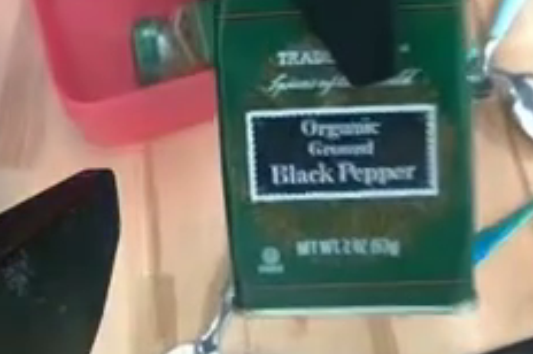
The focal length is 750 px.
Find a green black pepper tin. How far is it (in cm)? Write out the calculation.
Location: (348, 159)
Opposite edges: (222, 153), (471, 129)
Apparent size = sqrt((471 - 222)^2 + (153 - 129)^2) = 250 px
Real size: about 5.5 cm
Distance from the camera = focal length * real size / apparent size = 750 * 5.5 / 250 = 16.5 cm
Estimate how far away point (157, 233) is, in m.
0.389
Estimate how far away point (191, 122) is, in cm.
41.4
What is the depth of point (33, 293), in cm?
8.1
